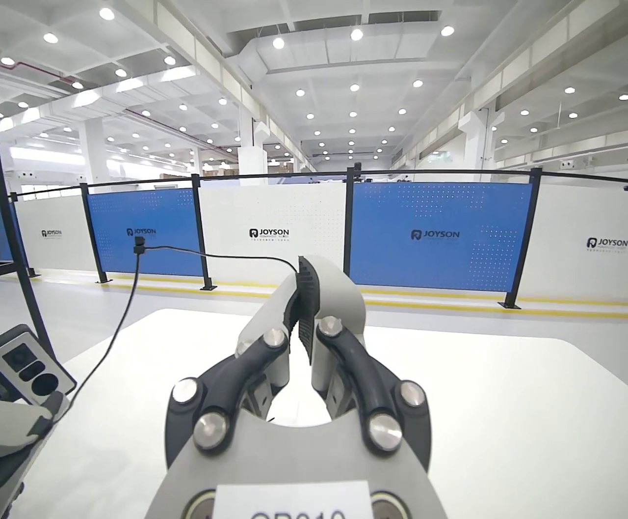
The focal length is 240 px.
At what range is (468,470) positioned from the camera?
0.810 feet

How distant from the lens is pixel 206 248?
94.96 inches

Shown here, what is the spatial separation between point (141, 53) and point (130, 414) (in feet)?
16.18

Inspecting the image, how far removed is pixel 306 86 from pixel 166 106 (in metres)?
2.80

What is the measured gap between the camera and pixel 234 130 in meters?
5.55

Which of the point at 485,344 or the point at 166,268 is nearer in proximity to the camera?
the point at 485,344

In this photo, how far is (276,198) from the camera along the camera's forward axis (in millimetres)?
2165

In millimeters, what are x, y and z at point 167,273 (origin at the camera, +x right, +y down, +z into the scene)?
(-1471, 70, 2468)

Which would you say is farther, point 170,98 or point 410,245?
point 170,98

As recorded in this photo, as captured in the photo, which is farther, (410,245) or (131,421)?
(410,245)

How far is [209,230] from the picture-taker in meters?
2.36

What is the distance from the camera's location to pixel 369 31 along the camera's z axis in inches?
126.62

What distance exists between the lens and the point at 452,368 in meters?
0.40

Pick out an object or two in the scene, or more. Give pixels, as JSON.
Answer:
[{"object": "zip tie", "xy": [139, 245]}]

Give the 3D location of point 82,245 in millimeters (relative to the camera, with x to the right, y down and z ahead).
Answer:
(-2491, -246, 2508)

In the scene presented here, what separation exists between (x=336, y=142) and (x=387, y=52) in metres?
2.81

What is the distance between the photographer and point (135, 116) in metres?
4.33

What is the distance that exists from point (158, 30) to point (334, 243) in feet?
10.78
